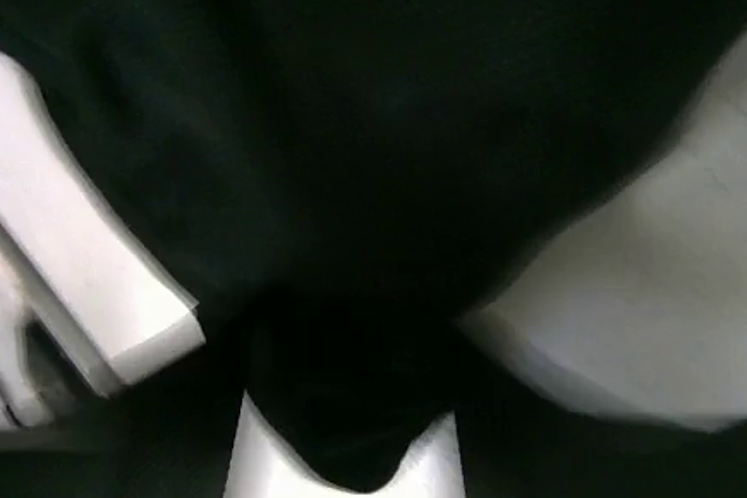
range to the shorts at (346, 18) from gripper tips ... 0.060 meters.
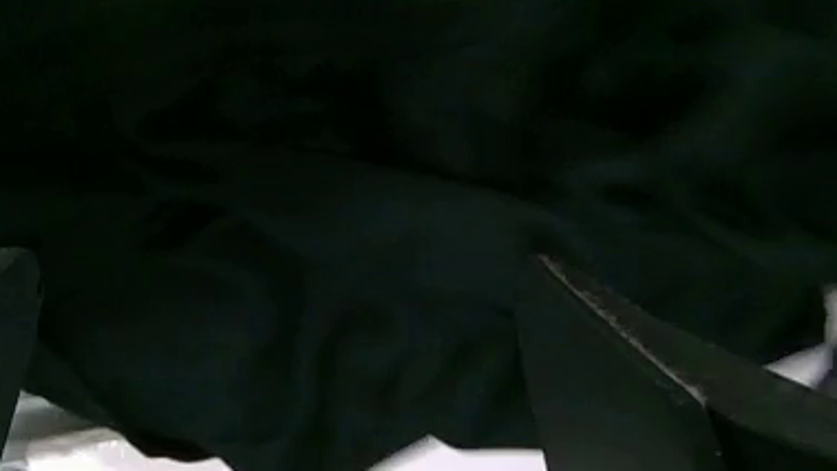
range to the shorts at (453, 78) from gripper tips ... 0.105 meters.
